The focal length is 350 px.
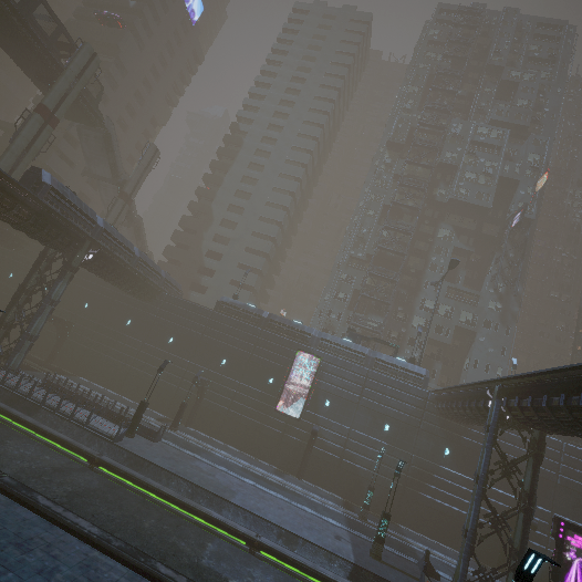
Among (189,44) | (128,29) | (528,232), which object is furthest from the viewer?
(189,44)

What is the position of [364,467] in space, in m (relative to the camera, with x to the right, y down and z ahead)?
(6.90, 16.56, 33.73)

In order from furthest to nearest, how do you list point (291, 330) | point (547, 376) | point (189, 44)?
point (189, 44) > point (291, 330) > point (547, 376)

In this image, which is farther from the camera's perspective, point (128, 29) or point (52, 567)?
point (128, 29)

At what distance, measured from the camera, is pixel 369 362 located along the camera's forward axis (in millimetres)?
36752

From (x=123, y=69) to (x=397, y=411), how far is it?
6485 cm

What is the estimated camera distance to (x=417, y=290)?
173 feet

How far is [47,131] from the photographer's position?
32.9 metres

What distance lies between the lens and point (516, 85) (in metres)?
61.8

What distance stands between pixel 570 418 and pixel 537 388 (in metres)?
2.36

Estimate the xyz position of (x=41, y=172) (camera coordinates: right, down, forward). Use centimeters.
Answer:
(-1659, -792, 2312)

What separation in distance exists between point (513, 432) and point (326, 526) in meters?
21.0

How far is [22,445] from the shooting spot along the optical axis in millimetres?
19324

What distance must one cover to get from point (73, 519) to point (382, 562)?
1706cm

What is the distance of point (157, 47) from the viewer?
201 ft

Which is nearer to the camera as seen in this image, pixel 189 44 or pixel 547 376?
pixel 547 376

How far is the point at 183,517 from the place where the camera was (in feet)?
61.2

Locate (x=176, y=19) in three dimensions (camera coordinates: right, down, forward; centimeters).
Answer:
(-2092, -4961, 6334)

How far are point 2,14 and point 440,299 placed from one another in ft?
187

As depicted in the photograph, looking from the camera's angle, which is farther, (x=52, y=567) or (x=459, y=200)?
(x=459, y=200)

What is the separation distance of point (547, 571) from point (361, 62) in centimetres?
8733

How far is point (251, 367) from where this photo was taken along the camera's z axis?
37571 millimetres

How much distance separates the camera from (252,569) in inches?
654
